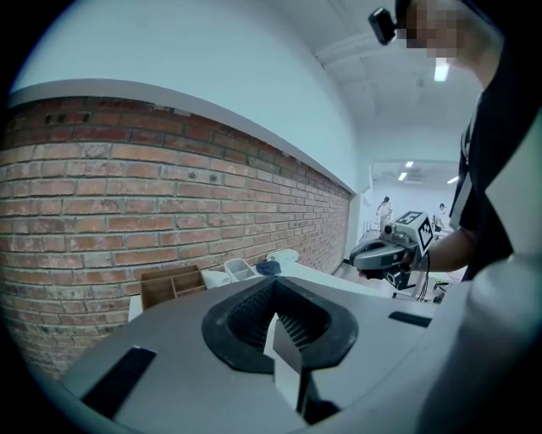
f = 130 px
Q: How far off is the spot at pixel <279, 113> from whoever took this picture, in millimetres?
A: 523 millimetres from the camera.
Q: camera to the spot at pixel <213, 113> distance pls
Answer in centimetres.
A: The depth is 35.8 centimetres.
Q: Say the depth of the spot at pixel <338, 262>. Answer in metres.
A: I'd say 2.066 metres.
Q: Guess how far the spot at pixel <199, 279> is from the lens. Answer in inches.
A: The spot at pixel <199, 279> sits about 14.1 inches away.
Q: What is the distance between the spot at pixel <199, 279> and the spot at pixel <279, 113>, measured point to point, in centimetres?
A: 77.6 centimetres or so.
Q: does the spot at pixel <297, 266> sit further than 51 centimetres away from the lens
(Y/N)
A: Y
